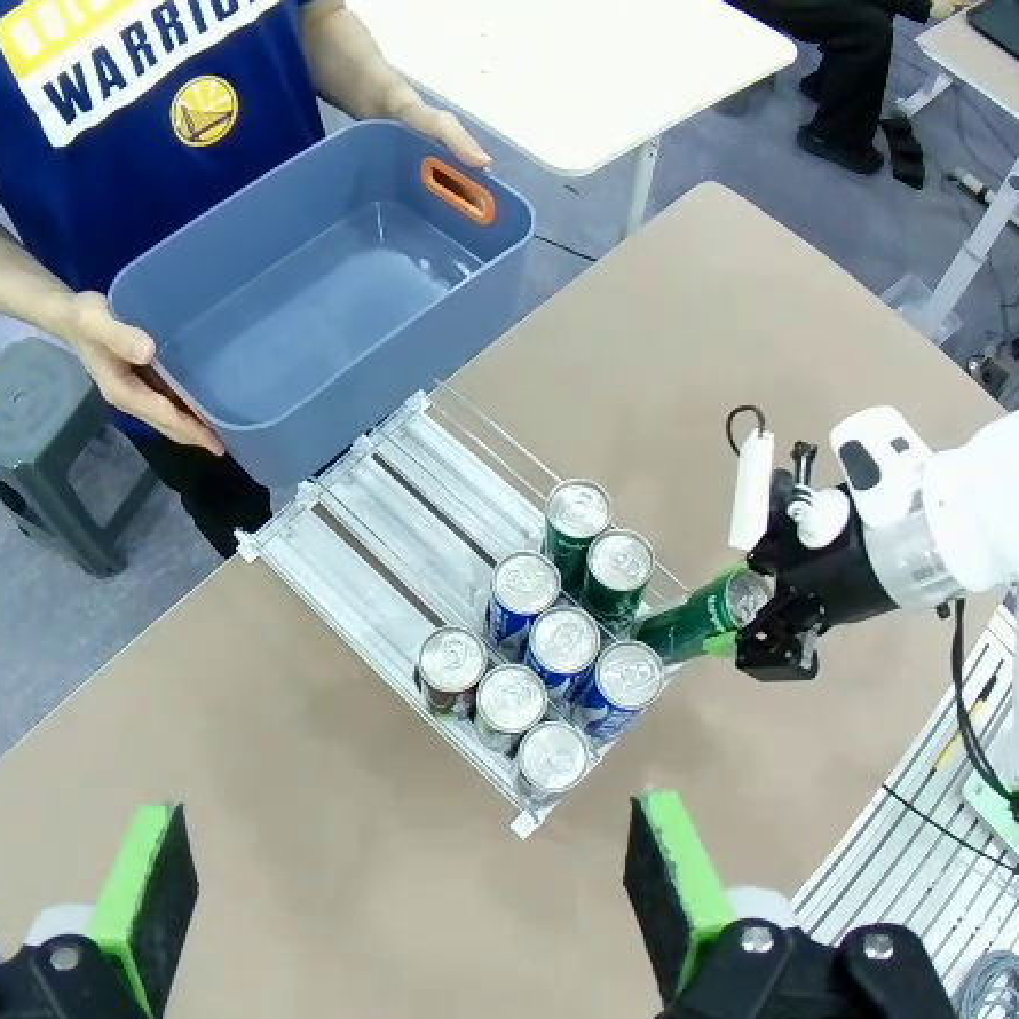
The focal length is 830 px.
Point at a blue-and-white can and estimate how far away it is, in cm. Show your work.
Position in the image: (628, 676)
Opposite edges: (595, 668), (640, 714)
Size in the image = √((640 - 595)² + (714 - 668)²) = 64 px
True size ≈ 4.7 cm
Depth = focal length × true size / size in the image = 830 × 4.7 / 64 = 61.0 cm
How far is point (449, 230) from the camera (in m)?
0.65
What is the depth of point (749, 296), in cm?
87.3
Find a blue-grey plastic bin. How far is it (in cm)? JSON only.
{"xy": [353, 275], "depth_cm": 66.3}
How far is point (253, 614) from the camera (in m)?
0.76
